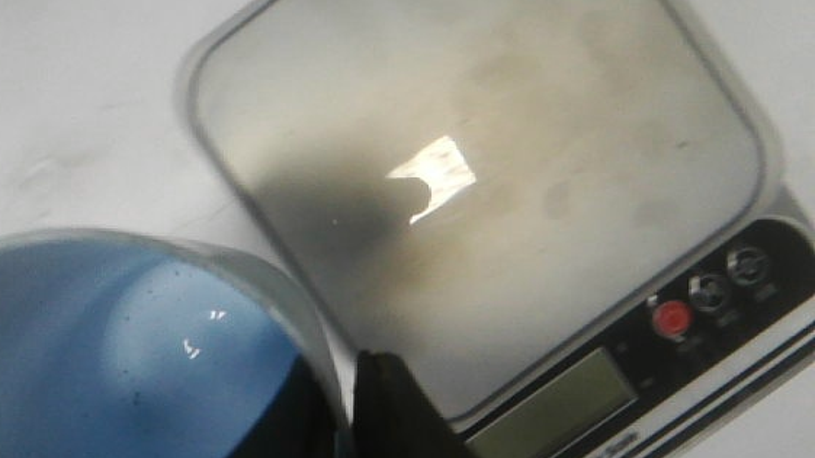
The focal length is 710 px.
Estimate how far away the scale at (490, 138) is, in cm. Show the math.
True size: about 13.8 cm
Opposite edges: (330, 321), (716, 49)
Apparent size = sqrt((716 - 330)^2 + (321 - 49)^2) = 472 px
Distance from the camera = focal length * true size / apparent size = 710 * 13.8 / 472 = 20.8 cm
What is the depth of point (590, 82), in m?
0.210
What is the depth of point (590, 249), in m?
0.211
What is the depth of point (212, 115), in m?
0.213
